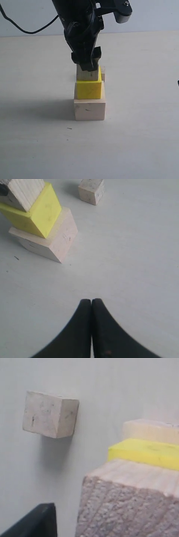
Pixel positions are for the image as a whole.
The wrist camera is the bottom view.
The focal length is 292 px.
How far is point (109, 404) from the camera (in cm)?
31.1
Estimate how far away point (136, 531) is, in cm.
11.9
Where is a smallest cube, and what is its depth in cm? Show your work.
Position in the image: (50, 414)
Endpoints: (24, 411), (76, 420)
Apparent size = √((76 - 24)² + (420 - 411)²) = 53 px
Physical size ≈ 5.5 cm
Distance from the camera = focal length · physical size / apparent size = 292 · 5.5 / 53 = 30.3 cm
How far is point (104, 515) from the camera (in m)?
0.122
